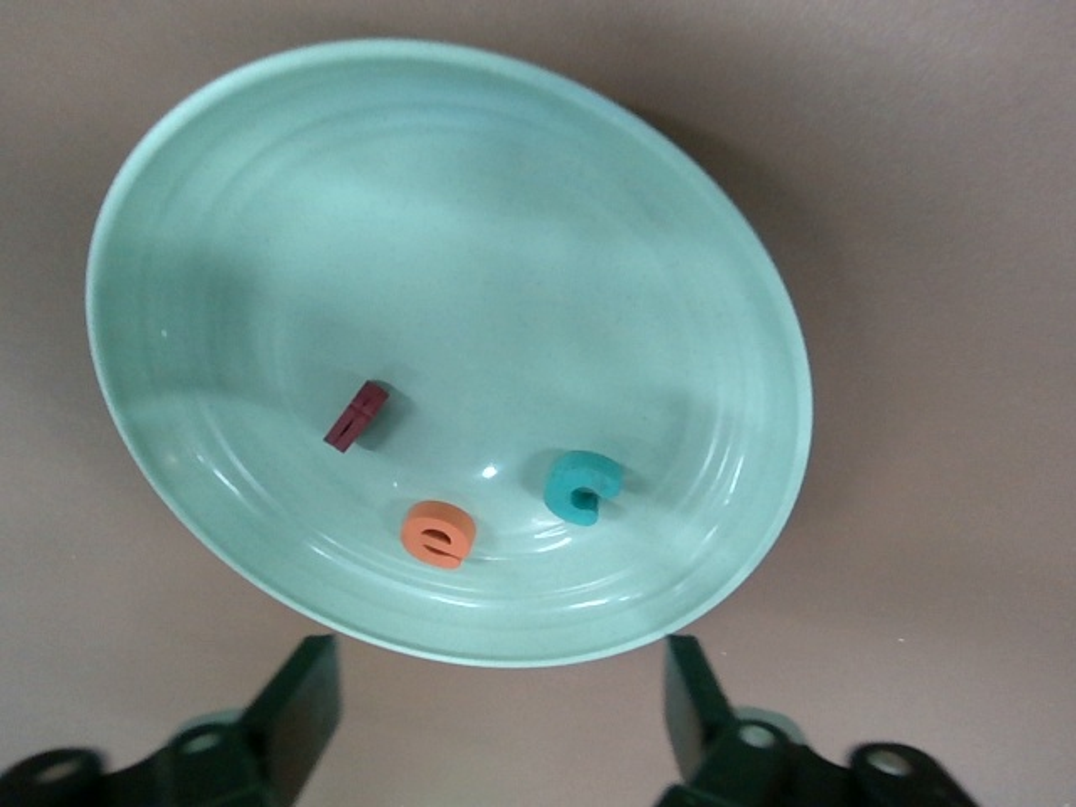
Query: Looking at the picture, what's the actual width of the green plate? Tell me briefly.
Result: Around 7.4 inches, I'd say.
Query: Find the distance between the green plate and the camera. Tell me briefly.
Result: Depth: 6.6 inches.
